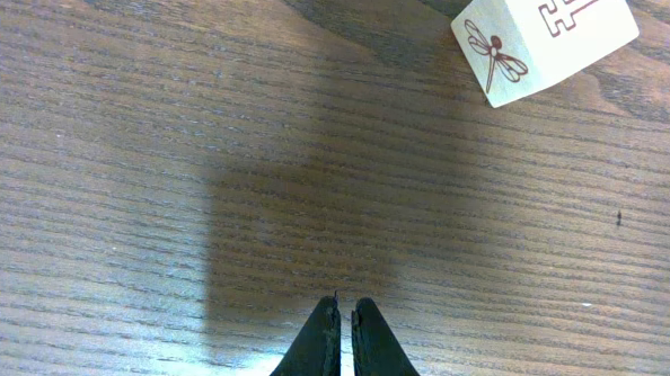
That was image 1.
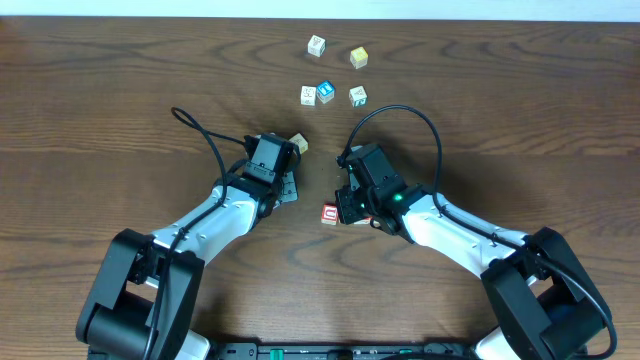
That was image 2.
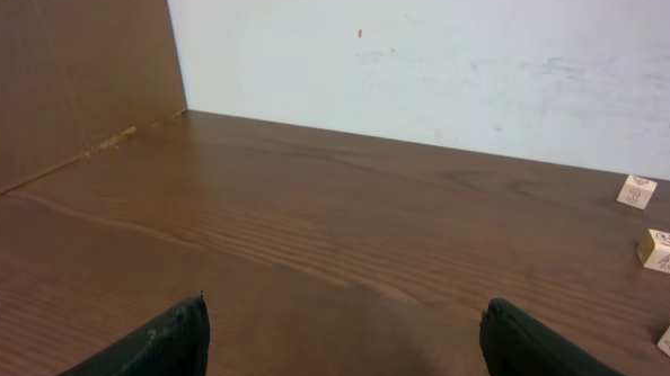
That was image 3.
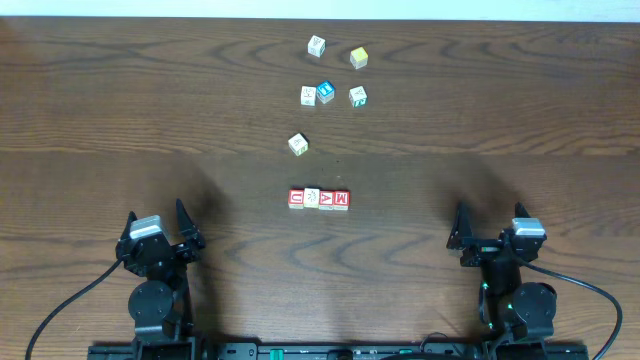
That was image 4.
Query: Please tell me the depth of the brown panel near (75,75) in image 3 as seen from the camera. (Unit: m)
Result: 0.527
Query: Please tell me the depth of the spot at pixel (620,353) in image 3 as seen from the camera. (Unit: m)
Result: 0.273
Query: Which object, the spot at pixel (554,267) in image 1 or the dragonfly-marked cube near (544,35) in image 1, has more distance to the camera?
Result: spot at pixel (554,267) in image 1
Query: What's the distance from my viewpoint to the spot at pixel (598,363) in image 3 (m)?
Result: 0.060
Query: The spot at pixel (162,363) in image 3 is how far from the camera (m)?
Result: 0.075
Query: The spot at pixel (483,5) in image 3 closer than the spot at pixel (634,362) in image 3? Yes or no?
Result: No.
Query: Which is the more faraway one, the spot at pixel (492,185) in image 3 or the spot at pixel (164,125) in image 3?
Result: spot at pixel (164,125) in image 3
